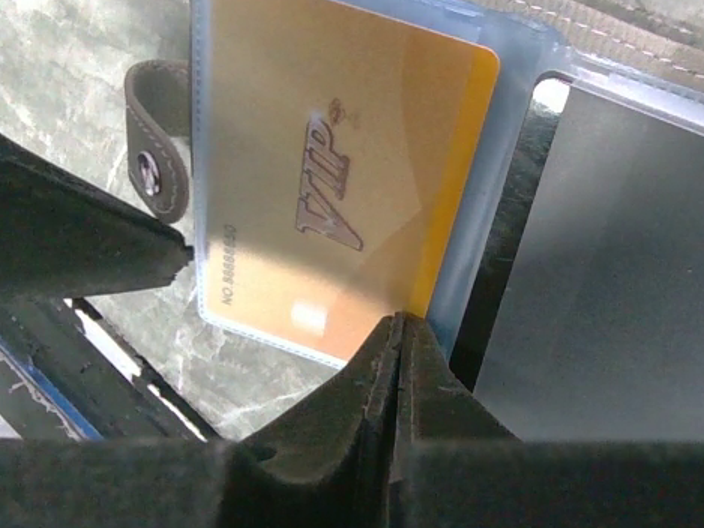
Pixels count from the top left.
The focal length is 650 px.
Point (x=198, y=150) and point (x=221, y=17): distance (centimetres)? Number only.
3.0
Does point (x=479, y=302) appear deeper in the image than point (x=377, y=438)?
yes
What distance is there between point (x=209, y=432) and point (x=433, y=332) (centimetres)? Number only.
13.1
Distance from point (x=479, y=302) to point (x=377, y=438) (centimetres)? Number only.
5.1
Can you tell me whether point (x=209, y=432) or point (x=221, y=17) is closer to the camera?
point (x=221, y=17)
Tell me how far into the scene point (x=575, y=237) sits, measured from the camera. (in centimetres) Number only.
11.0
